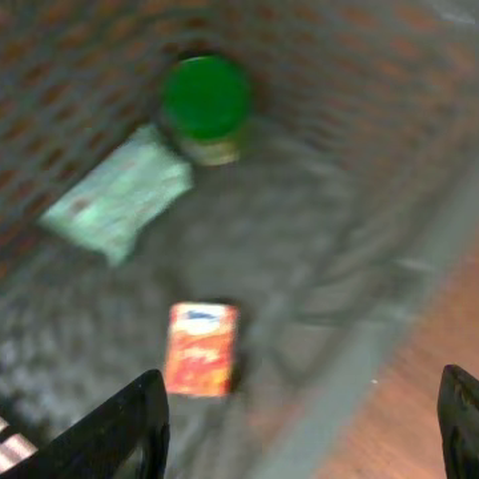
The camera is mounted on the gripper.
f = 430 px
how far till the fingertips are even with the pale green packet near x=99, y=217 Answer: 11 inches.
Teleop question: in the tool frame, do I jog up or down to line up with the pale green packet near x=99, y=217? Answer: Go down.
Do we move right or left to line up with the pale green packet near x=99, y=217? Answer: Left for the pale green packet near x=99, y=217.
